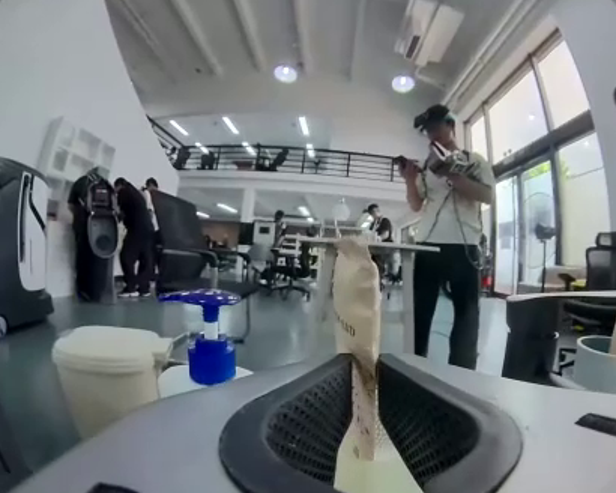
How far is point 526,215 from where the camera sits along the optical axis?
2.640 metres

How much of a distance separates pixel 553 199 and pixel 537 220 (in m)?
0.453

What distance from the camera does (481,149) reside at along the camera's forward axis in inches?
156.15

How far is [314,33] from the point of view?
13.853 ft

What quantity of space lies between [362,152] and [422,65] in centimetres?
262.8

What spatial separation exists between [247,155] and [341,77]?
11.546ft

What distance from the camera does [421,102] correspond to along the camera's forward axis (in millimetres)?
5336

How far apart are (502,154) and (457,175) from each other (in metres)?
4.044

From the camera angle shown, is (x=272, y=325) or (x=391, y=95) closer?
(x=272, y=325)

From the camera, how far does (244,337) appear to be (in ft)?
5.731

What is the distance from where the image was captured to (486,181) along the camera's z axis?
0.870 m

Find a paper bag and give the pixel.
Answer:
[358,295]

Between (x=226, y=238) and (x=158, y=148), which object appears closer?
(x=158, y=148)

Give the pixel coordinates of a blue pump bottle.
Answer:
(209, 344)

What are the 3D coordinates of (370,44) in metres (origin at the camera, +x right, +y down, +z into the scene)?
(1.196, -4.768, 4.127)

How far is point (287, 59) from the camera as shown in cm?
525.6

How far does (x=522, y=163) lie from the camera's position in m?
2.609

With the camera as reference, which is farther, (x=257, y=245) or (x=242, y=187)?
(x=242, y=187)

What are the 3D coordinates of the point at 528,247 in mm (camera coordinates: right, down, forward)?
(3438, 22, 2545)
